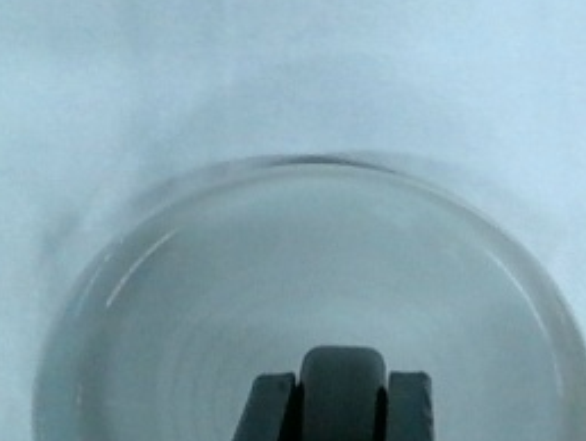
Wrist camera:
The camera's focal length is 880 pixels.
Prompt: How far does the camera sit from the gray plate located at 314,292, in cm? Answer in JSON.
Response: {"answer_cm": 28.7}

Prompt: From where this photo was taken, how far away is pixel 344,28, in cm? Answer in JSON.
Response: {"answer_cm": 26.4}

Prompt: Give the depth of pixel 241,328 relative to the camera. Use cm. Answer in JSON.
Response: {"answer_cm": 29.3}

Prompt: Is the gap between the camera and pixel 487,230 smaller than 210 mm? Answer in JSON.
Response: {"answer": false}

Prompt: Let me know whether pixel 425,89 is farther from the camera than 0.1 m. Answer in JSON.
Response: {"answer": true}

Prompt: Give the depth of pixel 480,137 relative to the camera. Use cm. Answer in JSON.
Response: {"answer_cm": 27.0}

